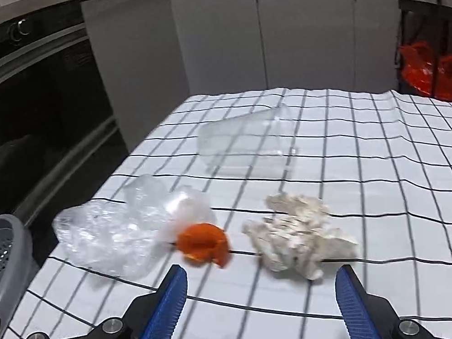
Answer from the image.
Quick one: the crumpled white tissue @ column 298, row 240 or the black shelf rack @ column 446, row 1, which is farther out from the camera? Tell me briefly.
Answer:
My answer is the black shelf rack.
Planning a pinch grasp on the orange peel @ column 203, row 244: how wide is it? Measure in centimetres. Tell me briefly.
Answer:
Something like 4.3 cm.
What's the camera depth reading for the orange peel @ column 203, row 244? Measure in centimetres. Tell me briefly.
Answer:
Close to 20.7 cm.
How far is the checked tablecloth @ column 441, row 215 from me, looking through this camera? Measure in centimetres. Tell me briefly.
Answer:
Close to 21.6 cm.
